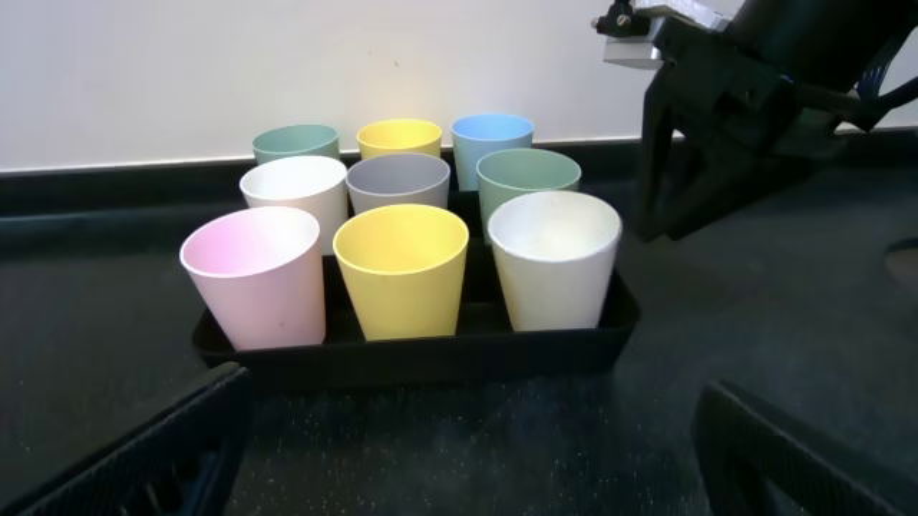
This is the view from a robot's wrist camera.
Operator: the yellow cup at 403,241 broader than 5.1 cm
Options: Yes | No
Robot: Yes
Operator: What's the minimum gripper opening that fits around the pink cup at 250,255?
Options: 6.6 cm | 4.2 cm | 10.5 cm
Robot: 6.6 cm
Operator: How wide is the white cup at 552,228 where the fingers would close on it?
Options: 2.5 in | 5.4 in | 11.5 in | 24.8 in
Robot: 2.5 in
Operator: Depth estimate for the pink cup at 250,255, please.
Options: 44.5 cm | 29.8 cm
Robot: 29.8 cm
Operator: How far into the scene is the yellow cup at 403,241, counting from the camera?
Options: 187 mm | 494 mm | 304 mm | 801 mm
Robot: 304 mm
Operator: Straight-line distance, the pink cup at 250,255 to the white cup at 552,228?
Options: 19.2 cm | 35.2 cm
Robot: 19.2 cm
